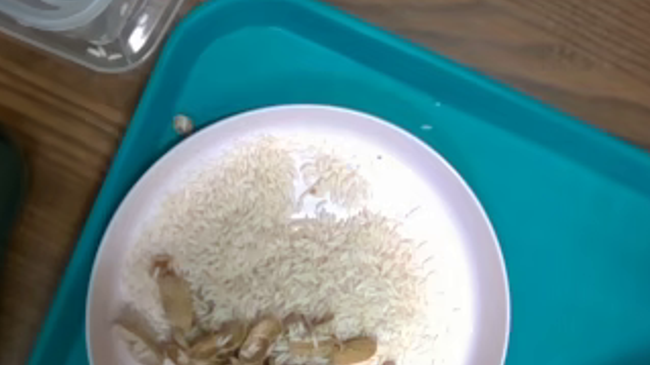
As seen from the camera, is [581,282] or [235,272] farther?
[581,282]

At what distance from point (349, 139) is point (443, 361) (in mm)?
113

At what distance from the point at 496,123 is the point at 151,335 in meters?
0.188

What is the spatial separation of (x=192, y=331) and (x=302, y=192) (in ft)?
0.257

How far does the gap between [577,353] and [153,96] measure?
237mm

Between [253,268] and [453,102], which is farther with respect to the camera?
[453,102]

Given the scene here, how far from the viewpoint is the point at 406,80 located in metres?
0.314

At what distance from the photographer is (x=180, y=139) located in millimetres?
298

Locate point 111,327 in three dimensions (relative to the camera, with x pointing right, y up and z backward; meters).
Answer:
(-0.094, -0.063, -0.285)

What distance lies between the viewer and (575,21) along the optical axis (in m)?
0.333

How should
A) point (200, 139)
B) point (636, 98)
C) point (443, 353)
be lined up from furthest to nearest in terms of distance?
point (636, 98) > point (443, 353) > point (200, 139)

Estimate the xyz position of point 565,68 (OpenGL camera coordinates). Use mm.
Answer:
(117, 56, -332)

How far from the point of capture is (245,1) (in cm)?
29.1

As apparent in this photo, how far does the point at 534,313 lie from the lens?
0.328 meters

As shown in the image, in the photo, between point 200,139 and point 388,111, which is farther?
point 388,111

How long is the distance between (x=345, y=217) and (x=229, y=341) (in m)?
0.076

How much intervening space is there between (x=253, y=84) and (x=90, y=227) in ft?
0.317

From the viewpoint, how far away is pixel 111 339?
284mm

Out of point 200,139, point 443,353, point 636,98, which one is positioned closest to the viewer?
point 200,139

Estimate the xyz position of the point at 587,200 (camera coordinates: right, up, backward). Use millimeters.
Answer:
(128, -9, -332)

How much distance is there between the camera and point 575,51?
0.333m

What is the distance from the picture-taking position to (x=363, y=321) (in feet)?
0.976

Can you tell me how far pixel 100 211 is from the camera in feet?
0.931
